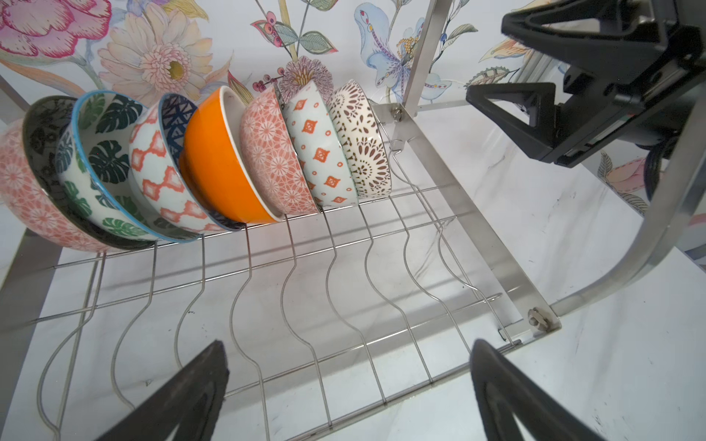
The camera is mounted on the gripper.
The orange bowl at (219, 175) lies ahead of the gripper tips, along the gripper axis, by 11 cm.
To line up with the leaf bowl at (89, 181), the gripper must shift left.
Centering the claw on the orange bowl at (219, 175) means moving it 9 cm left and 3 cm up.
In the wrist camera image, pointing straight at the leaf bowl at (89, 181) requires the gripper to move up.
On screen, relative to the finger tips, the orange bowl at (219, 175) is higher.
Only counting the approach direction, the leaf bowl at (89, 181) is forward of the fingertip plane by 9 cm.
